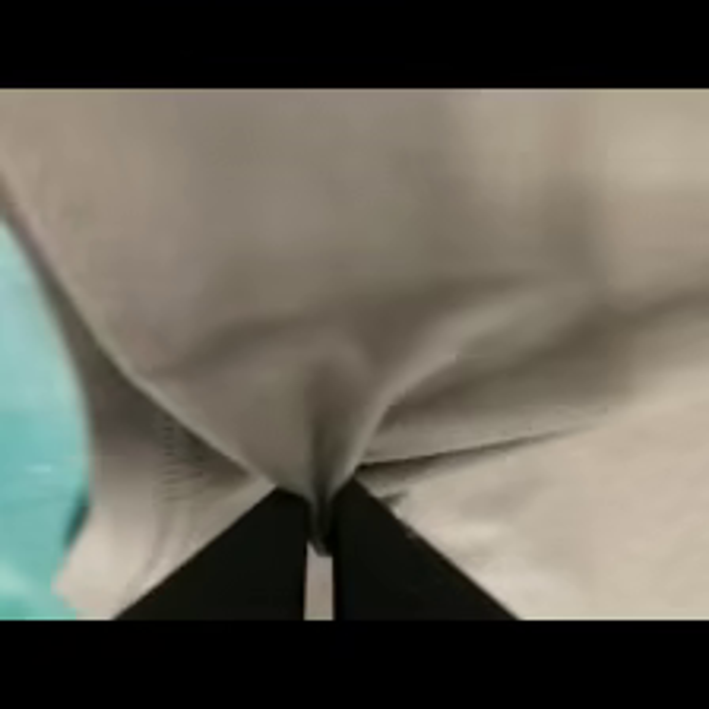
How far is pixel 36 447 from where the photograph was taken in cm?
20.2

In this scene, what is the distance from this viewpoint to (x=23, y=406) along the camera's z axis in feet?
0.64

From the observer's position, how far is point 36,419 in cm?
19.8

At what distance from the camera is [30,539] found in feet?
0.70
